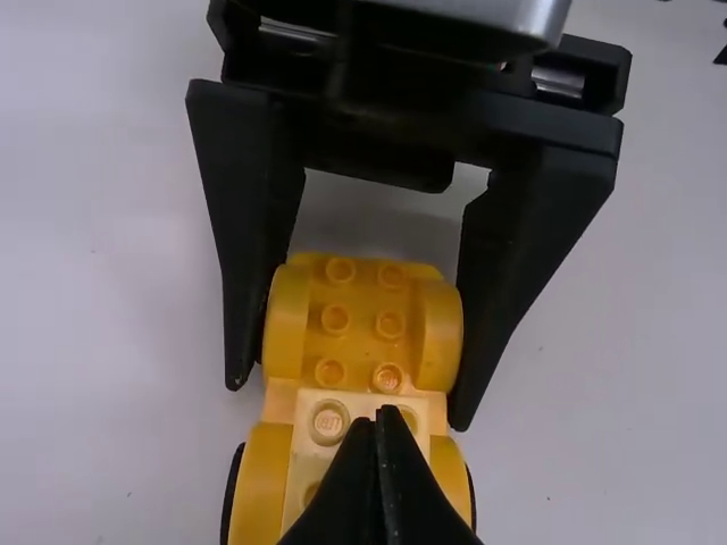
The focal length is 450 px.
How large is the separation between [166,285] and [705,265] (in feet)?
0.705

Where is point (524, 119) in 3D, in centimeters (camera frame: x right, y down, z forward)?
(3.2, -3.4, 9.5)

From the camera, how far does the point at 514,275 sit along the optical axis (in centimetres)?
10.8

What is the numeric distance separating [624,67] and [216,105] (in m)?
0.094

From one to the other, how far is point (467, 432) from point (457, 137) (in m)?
0.092

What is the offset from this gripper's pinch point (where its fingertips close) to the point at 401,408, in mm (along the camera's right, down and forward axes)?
(7, -2, 15)

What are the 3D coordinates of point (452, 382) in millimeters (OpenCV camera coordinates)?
(21, 29, 120)

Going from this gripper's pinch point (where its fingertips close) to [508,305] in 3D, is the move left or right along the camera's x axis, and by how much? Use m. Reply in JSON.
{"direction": "right", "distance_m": 0.034}

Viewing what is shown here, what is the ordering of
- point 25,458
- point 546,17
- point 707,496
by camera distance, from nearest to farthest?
point 546,17 → point 25,458 → point 707,496

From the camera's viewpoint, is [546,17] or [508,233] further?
[508,233]

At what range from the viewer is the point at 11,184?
15.9 centimetres

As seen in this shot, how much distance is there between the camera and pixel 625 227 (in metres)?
0.189

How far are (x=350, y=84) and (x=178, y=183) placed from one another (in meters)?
0.103

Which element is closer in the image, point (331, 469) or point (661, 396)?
point (331, 469)

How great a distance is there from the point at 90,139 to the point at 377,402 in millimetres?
154

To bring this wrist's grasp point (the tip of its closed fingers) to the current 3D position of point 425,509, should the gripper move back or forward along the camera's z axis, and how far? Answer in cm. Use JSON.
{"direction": "back", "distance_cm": 3.8}

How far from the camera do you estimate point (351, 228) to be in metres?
0.171

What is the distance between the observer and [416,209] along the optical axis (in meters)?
0.179

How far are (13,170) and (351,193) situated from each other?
125 mm

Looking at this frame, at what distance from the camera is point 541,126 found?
0.095 m

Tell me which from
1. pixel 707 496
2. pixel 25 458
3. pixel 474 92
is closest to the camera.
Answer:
pixel 474 92

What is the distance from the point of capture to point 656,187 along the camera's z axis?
0.203 metres

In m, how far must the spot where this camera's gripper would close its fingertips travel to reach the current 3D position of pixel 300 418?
0.020

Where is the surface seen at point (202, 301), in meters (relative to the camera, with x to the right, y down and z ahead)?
(-0.058, 0.008, 0.149)

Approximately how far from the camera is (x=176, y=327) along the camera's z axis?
0.473 ft

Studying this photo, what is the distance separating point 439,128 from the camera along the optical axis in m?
0.098

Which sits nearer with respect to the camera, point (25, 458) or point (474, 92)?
point (474, 92)
